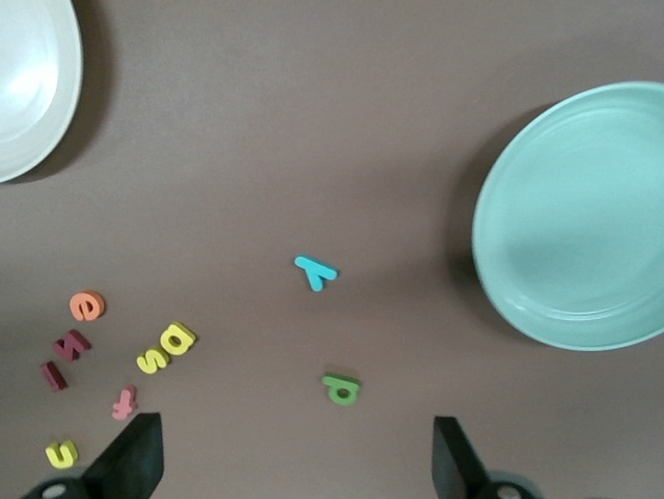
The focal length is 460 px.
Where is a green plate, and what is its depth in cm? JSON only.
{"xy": [597, 215], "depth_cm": 35.0}
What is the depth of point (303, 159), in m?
0.353
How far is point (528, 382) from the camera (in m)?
0.402
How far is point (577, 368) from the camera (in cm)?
39.6
